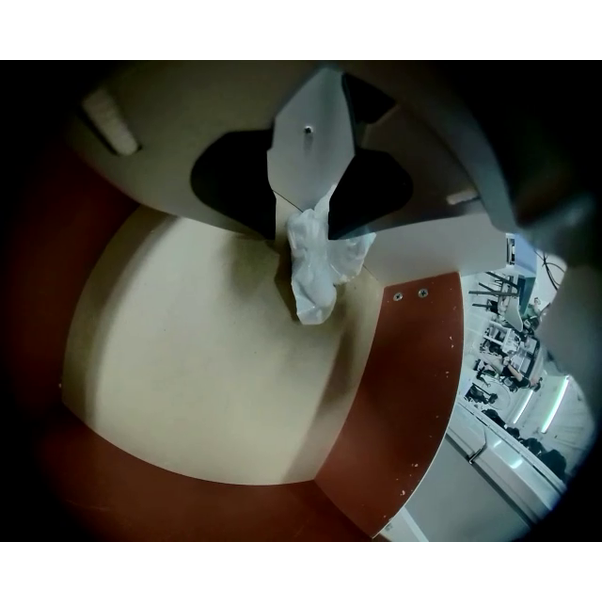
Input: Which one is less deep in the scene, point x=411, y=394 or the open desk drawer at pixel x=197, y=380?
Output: The open desk drawer at pixel x=197, y=380
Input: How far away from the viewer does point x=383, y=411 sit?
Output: 11.6 centimetres
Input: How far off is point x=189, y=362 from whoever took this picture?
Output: 8.3 centimetres
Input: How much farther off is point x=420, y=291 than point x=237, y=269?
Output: 3.8 centimetres
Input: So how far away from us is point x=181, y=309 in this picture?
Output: 8.3 centimetres
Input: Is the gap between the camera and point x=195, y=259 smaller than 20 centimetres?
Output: Yep
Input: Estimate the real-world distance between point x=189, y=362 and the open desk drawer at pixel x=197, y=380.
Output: 1.5 centimetres
